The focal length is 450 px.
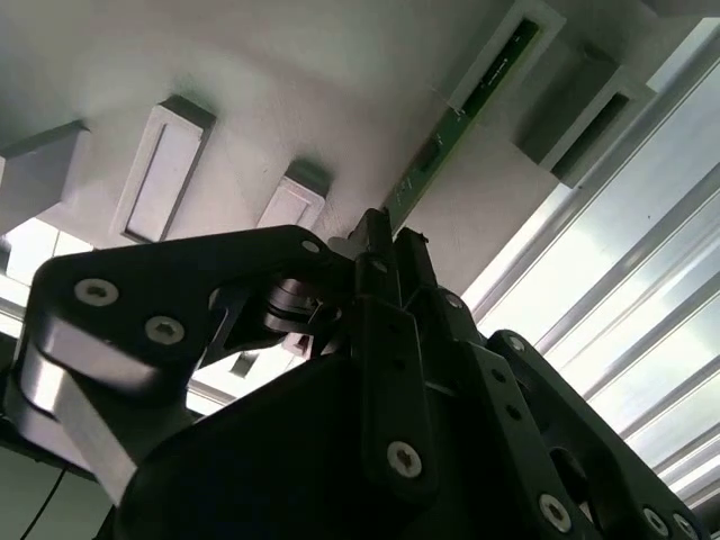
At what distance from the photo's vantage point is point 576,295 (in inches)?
7.88

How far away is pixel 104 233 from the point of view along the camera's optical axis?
0.181m

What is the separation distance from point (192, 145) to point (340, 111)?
2.06 inches

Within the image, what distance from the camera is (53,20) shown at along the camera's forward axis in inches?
5.64

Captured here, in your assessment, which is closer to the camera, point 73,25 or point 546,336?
point 73,25

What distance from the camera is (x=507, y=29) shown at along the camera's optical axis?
122mm

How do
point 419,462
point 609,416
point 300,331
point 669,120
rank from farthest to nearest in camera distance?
point 609,416
point 669,120
point 300,331
point 419,462

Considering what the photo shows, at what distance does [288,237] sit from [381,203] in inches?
2.63

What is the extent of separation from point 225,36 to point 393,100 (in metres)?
0.059

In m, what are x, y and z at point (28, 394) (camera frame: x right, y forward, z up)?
(-0.055, 0.074, -0.021)

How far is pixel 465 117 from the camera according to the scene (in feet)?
0.452

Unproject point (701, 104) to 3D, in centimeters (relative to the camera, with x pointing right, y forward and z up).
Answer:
(12.3, 15.9, 5.9)

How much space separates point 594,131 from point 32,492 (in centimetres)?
145.2

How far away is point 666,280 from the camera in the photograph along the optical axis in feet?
0.639

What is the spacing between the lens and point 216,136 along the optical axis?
16.1cm

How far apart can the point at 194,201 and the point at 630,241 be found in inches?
7.07

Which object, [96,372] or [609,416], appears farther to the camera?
[609,416]

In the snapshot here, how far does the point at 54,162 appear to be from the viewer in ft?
0.502

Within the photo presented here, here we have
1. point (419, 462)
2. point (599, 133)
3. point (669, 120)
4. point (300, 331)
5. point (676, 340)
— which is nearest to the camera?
point (419, 462)

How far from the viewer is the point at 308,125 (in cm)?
15.8

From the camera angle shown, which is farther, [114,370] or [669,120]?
[669,120]

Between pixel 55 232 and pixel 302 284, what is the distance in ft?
0.470

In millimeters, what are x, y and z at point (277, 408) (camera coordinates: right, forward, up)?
(-13, 72, -23)
